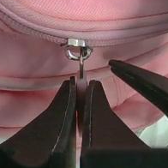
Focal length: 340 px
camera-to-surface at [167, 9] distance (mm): 168
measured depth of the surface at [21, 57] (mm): 151
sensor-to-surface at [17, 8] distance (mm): 119
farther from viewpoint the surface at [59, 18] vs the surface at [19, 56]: surface at [19, 56]
